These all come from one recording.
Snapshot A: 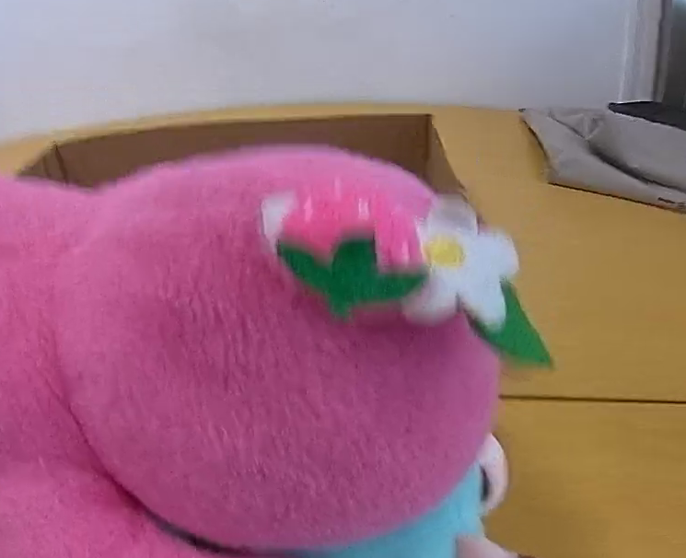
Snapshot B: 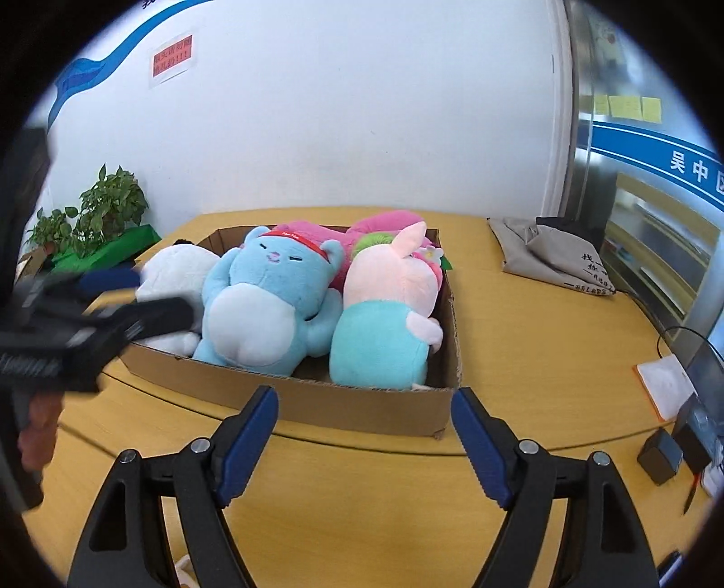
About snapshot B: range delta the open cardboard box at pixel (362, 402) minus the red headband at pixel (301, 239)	-7.8 centimeters
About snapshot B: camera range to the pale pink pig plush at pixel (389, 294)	25.2 centimeters
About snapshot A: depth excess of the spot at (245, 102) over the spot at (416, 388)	90.3 centimeters
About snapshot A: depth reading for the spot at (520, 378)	37.1 centimeters
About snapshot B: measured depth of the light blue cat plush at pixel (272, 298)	26.7 centimeters
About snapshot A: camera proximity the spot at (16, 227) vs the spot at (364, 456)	The spot at (364, 456)
